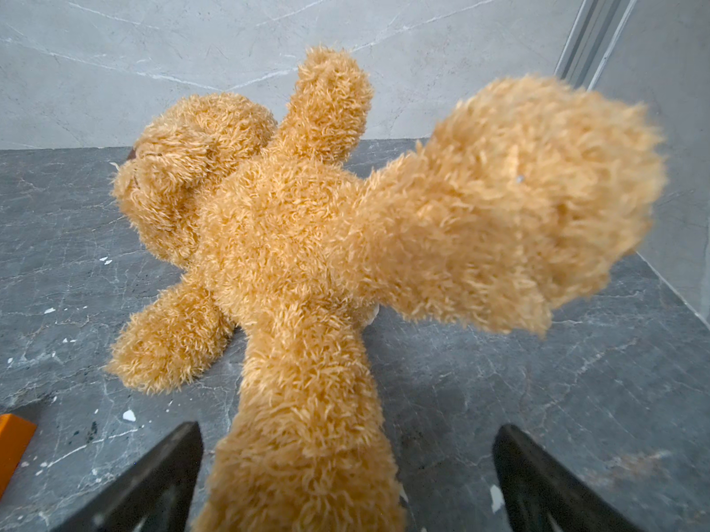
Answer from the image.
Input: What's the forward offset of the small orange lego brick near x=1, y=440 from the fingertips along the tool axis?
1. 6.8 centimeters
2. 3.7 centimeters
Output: 2.
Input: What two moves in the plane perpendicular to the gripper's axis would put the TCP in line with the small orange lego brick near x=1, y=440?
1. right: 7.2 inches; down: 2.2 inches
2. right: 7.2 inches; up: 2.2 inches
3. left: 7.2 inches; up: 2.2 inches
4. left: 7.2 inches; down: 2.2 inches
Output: 4.
